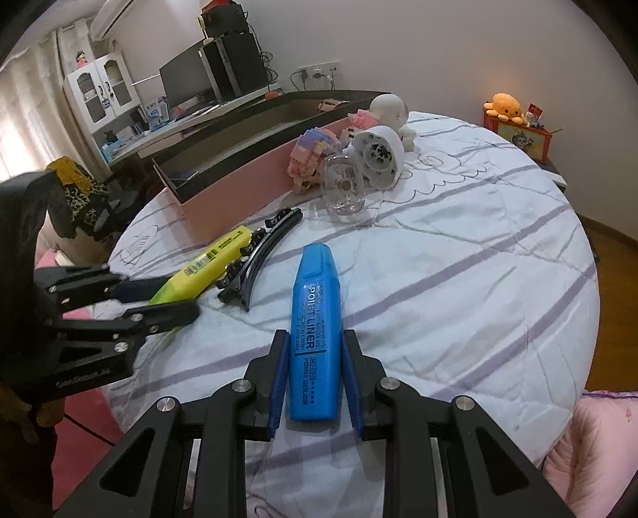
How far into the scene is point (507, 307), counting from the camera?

10.7 cm

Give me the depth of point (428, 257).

14.4 cm

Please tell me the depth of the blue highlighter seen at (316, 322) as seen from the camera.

11.4 cm

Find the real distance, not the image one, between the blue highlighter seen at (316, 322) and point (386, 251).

6.9 cm

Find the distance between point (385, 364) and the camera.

10.5 cm

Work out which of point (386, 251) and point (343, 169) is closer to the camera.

point (386, 251)

